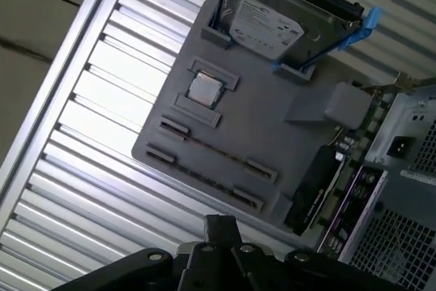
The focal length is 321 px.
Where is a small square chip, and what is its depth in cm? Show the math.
Location: (204, 89)
Edges: (191, 82), (219, 97)
Size in pixels = √((219 - 191)² + (97 - 82)²) = 32 px
Real size ≈ 3.6 cm
Depth = focal length × real size / size in pixels = 321 × 3.6 / 32 = 36.1 cm
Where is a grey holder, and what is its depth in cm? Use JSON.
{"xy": [278, 124], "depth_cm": 37.1}
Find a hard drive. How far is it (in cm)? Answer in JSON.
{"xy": [274, 25], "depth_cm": 27.5}
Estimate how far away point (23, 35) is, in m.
1.118
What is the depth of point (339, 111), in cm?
23.6
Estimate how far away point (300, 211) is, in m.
0.314
